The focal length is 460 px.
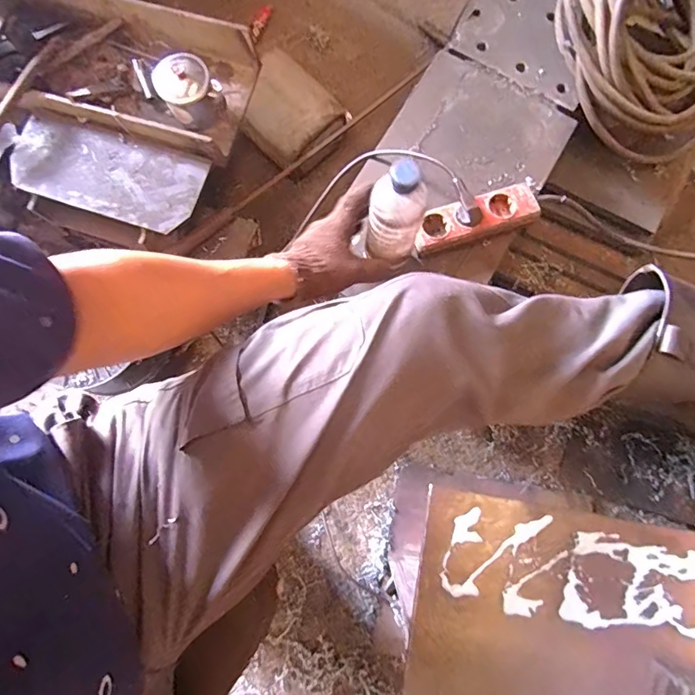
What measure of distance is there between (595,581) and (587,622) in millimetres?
49

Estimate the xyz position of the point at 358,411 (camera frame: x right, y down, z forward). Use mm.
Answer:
(9, 54, 388)

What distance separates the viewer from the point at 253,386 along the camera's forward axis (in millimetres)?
392

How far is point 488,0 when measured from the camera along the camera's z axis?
0.795m

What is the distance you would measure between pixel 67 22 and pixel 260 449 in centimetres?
89.5

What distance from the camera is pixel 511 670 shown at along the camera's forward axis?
577 mm

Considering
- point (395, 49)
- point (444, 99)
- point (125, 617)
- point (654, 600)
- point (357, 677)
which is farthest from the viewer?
point (395, 49)

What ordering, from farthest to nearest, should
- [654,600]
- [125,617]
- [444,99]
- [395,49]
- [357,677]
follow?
[395,49] > [357,677] > [444,99] > [654,600] > [125,617]

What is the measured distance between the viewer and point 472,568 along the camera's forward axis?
59.5 cm

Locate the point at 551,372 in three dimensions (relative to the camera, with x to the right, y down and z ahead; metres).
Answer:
(0.206, 0.025, 0.462)

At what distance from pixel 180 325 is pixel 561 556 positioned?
0.548m

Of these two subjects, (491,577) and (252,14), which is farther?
(252,14)

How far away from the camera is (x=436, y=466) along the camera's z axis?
3.281 ft

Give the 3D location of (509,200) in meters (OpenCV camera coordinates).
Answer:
(0.241, -0.218, 0.678)

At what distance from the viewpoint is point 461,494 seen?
0.608 metres

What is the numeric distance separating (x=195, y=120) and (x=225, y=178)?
0.323 m

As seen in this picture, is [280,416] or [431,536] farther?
[431,536]

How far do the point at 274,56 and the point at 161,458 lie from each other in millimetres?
974

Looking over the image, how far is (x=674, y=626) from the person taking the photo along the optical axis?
22.62 inches

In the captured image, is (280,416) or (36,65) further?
(36,65)

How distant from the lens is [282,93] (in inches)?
39.66

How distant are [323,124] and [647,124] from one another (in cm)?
62.0

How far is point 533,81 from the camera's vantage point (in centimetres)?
76.9
